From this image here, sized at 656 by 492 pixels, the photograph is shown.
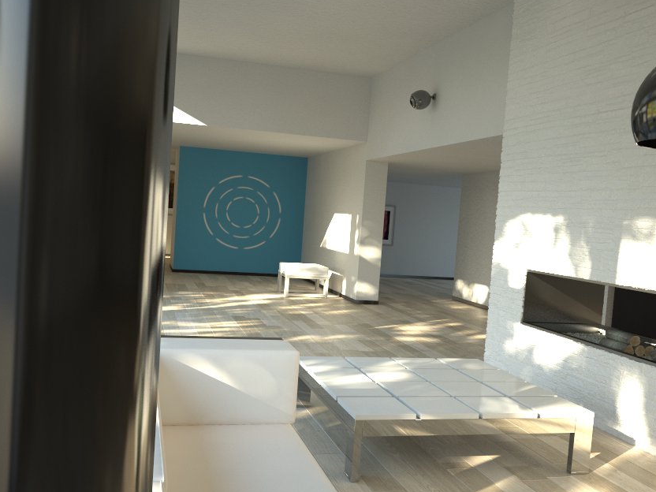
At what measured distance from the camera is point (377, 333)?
23.6 ft

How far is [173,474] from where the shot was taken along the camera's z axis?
2067mm

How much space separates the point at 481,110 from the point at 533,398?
338 centimetres

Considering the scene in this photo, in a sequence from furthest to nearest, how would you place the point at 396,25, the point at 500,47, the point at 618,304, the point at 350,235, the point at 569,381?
1. the point at 350,235
2. the point at 618,304
3. the point at 396,25
4. the point at 500,47
5. the point at 569,381

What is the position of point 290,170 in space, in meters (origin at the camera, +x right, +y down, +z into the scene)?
(-0.68, -1.36, 12.68)

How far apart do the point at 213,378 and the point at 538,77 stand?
3634 mm

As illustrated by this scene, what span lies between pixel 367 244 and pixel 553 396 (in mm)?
5955

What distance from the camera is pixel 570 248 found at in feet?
15.1

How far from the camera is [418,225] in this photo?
47.7 ft

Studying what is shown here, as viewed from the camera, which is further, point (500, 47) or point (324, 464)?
point (500, 47)

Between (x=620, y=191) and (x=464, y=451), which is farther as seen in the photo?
(x=620, y=191)

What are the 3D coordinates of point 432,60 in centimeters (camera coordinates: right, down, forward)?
(111, -197, 744)

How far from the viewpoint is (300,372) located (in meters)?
4.09

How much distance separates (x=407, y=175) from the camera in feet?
39.2

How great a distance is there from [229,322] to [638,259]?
14.3 ft

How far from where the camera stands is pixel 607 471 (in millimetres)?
3456

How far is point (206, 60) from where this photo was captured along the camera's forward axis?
8815 millimetres

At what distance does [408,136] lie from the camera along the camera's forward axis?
799 cm

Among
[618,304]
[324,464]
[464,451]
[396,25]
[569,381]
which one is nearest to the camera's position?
[324,464]

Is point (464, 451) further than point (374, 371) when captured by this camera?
No

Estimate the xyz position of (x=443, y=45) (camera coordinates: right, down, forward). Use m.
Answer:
(1.18, -2.05, 7.18)

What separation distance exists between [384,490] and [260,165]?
9.94m

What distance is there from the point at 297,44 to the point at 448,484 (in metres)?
5.84
